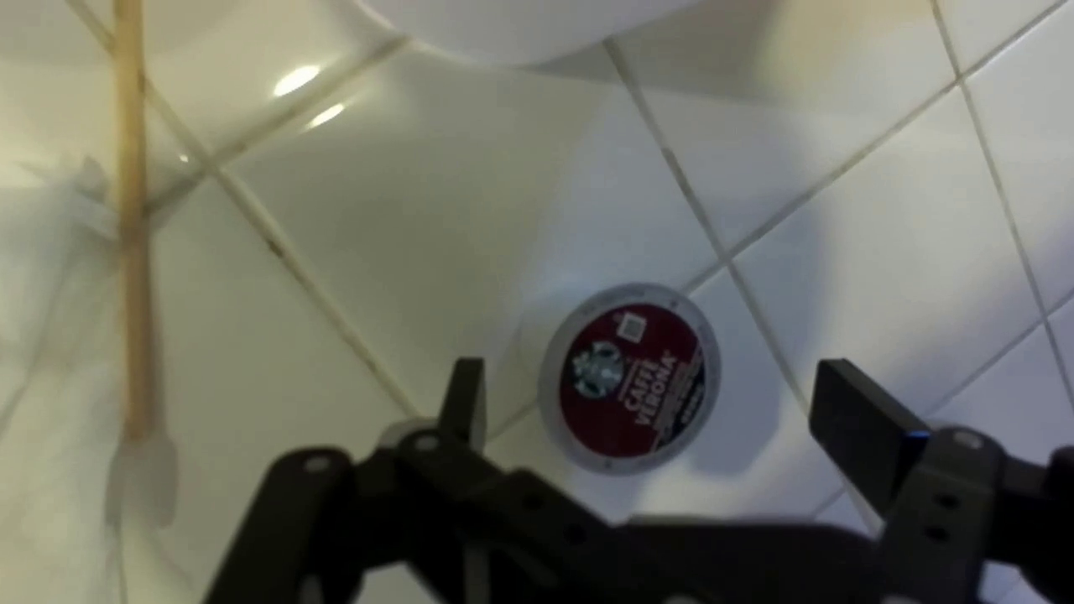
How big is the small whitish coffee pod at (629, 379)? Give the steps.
Physical span ≈ 4.9 cm
Edge pixels: (629, 283), (629, 473)
Span in pixels = 473 - 283 = 190 px
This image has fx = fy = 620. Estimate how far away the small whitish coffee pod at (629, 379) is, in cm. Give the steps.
Depth = focal length * physical span / span in pixels = 620 * 4.9 / 190 = 16.0 cm
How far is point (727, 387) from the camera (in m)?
0.22
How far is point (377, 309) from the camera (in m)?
0.18
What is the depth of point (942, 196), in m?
0.23
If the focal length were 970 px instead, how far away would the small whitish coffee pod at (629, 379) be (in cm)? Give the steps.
Depth = focal length * physical span / span in pixels = 970 * 4.9 / 190 = 25.0 cm
